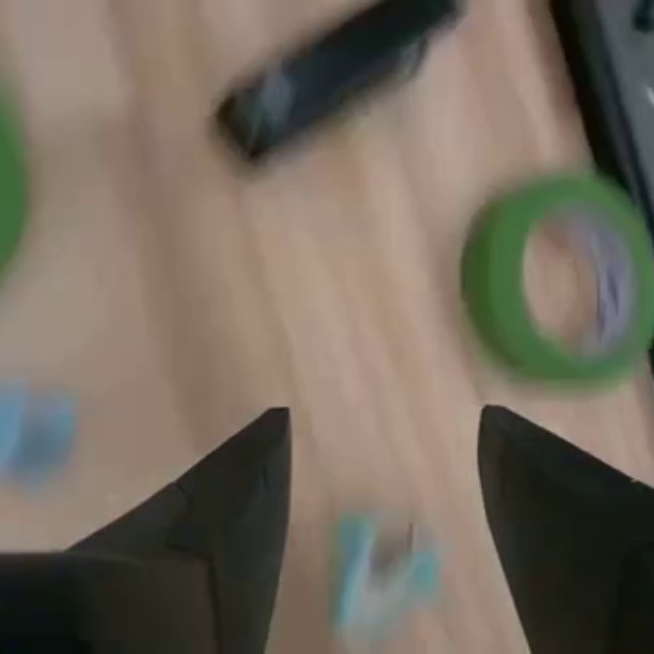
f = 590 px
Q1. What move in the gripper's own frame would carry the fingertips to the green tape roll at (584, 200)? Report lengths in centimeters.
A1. right: 13 centimetres; up: 1 centimetre; forward: 23 centimetres

